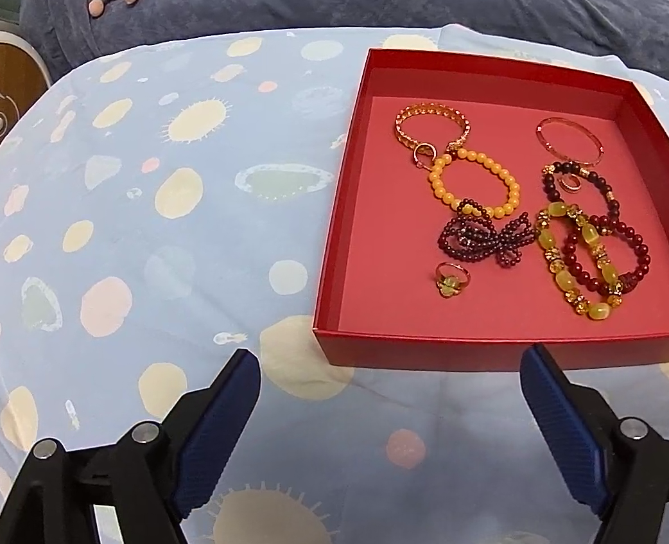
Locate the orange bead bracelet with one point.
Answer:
(474, 182)

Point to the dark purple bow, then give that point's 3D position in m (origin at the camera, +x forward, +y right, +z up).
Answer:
(483, 239), at (0.228, 0.091, 0.019)

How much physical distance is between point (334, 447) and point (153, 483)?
13.8 centimetres

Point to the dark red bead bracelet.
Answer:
[605,236]

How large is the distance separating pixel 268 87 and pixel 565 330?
0.329 meters

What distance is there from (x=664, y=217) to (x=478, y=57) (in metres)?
0.196

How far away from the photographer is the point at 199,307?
0.232 meters

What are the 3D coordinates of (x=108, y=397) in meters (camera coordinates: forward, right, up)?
(0.208, -0.142, -0.079)

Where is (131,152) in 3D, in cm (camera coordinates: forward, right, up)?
(32.4, -19.3, 10.6)

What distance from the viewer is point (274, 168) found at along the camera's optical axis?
0.943 ft

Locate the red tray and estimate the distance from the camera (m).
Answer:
(504,306), 0.209 m

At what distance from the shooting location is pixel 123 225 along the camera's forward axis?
277mm

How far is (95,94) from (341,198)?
41.7 cm

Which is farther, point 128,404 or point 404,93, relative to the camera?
point 404,93

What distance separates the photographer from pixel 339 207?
206 mm

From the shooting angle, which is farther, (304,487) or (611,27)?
(611,27)

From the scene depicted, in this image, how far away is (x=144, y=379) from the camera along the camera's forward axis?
0.212 meters

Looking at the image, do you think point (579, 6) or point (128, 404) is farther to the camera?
point (579, 6)

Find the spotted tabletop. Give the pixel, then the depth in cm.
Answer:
(130, 236), 27.0 cm

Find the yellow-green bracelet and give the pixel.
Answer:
(576,262)

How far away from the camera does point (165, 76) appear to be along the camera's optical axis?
15.60 inches

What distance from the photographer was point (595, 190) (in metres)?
0.243

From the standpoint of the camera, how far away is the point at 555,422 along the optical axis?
80 millimetres
